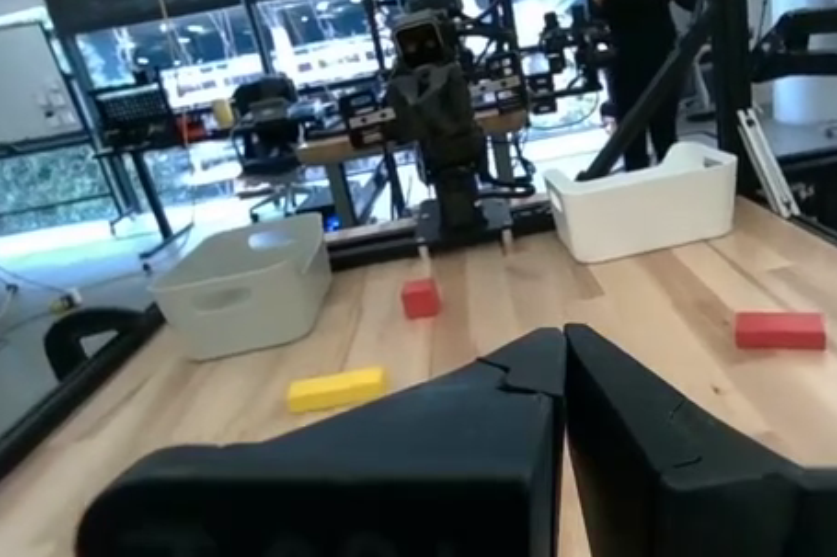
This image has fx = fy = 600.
Operator question: is the yellow block seen at <346, 388> to the gripper's left in this view?
Answer: Yes.
How far ahead along the tool axis is the yellow block seen at <346, 388> from the TCP?
Answer: 29.7 centimetres.
vertical gripper-frame offset to the yellow block seen at <346, 388>?
Answer: Down 20.2 centimetres.
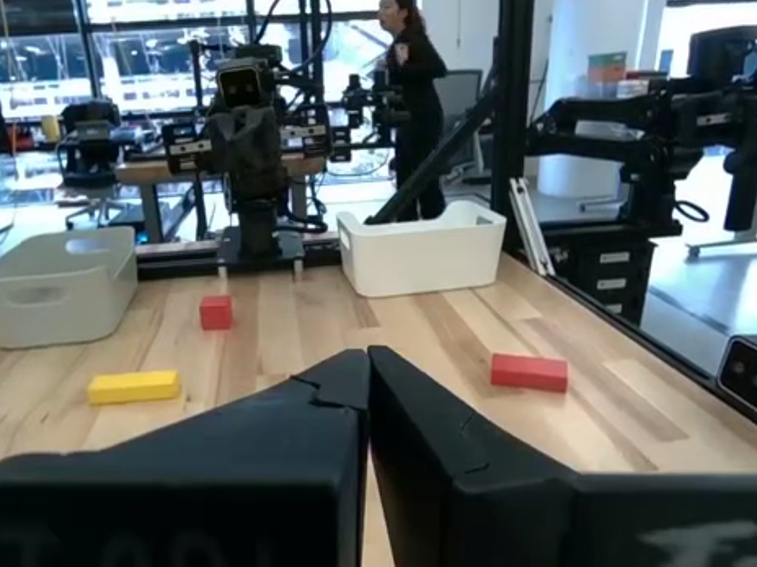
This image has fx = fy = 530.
Operator question: is the yellow block to the gripper's left in this view?
Answer: Yes.
How far ahead along the tool axis is the yellow block from the TCP?
Answer: 29.3 centimetres.
vertical gripper-frame offset to the yellow block?
Answer: Down 18.6 centimetres.
